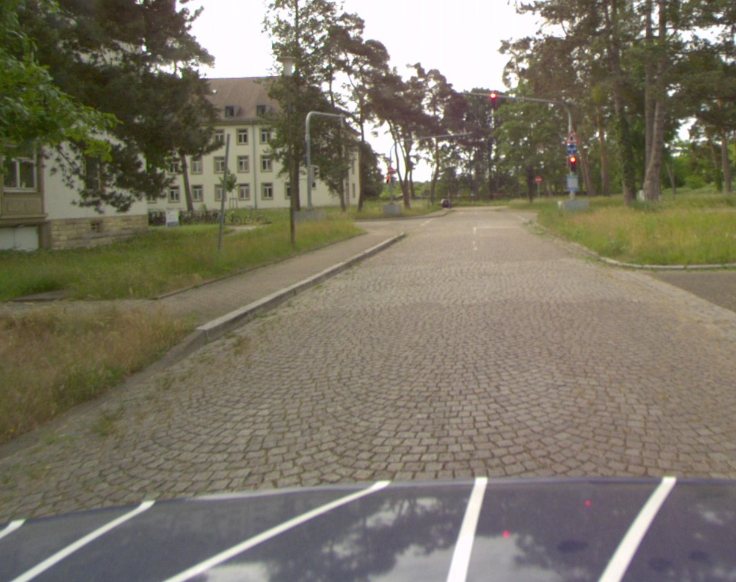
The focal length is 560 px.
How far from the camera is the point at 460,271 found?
1208cm

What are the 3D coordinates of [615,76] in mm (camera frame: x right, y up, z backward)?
(13106, 11182, -26294)

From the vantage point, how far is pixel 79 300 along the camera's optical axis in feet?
31.7

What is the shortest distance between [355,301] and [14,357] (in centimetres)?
440

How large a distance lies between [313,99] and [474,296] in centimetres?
3914

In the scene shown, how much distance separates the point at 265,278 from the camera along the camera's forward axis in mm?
12284

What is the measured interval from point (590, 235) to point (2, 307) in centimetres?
1302

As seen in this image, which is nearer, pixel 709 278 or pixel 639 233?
pixel 709 278

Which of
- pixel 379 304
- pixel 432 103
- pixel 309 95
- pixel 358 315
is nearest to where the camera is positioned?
pixel 358 315

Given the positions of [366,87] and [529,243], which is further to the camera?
[366,87]

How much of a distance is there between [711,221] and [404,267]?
8634 mm

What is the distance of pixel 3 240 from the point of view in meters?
24.9

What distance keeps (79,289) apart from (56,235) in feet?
61.0

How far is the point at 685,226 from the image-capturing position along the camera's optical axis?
1313 cm

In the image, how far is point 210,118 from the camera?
63.2 m

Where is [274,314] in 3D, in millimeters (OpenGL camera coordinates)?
(-1314, -309, -9173)

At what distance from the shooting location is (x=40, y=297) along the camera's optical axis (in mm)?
10420

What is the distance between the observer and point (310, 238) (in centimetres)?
2000

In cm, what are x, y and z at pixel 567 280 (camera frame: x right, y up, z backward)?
(377, 14, -1000)

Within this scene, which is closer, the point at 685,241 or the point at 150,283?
the point at 150,283

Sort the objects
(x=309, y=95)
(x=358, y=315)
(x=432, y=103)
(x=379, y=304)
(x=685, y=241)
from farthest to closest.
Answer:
1. (x=432, y=103)
2. (x=309, y=95)
3. (x=685, y=241)
4. (x=379, y=304)
5. (x=358, y=315)

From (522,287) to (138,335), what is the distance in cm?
578

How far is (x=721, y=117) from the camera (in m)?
25.3
